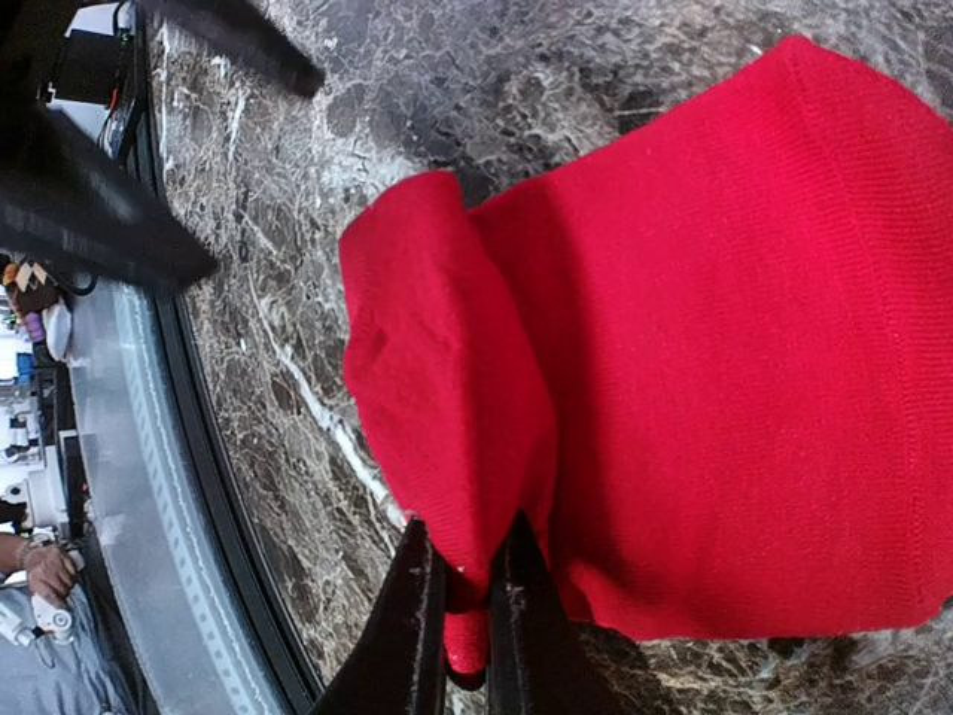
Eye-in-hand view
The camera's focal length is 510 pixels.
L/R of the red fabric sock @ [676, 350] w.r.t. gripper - right
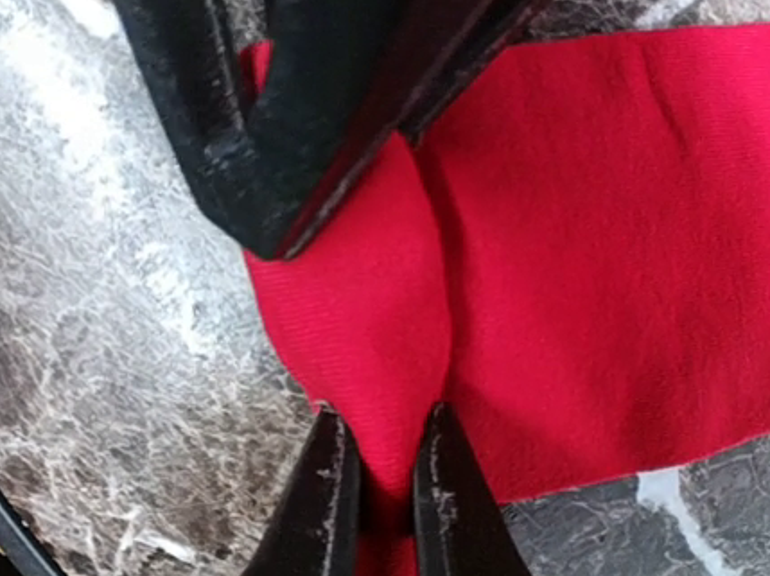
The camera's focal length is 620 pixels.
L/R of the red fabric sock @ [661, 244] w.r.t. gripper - right
